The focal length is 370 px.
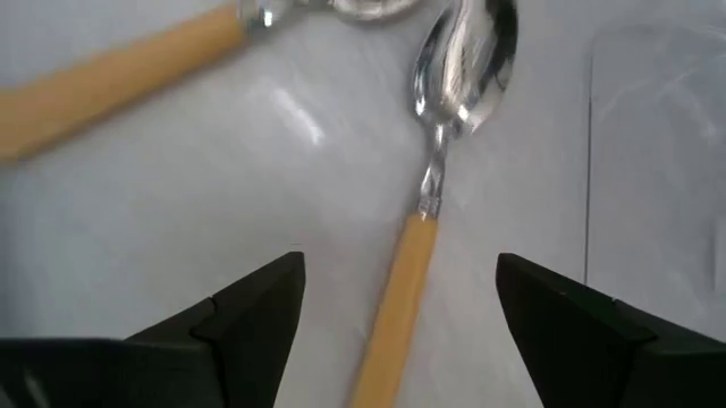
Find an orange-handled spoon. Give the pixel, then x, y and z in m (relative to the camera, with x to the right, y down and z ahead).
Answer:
(425, 215), at (0.026, 0.004, 0.163)

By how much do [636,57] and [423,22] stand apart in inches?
4.57

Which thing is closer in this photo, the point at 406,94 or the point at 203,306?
the point at 203,306

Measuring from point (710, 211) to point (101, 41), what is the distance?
11.71 inches

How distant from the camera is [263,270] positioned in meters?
0.09

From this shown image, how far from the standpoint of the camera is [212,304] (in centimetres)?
7.1

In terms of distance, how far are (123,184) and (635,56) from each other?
244 mm

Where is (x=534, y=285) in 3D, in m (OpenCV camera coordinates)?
(0.039, 0.018, 0.085)

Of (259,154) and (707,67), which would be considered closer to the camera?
(259,154)

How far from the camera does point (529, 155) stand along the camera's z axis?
177 mm

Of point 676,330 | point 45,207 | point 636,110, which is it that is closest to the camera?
point 676,330

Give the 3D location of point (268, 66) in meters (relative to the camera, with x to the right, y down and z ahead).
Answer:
(-0.040, -0.056, 0.147)

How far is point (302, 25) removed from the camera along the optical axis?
0.492 ft

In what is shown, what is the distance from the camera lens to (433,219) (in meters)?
0.16

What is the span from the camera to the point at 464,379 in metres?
0.17

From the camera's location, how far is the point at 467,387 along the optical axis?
0.17m

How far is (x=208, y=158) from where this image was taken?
143 millimetres

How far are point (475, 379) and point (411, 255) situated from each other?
7.1cm
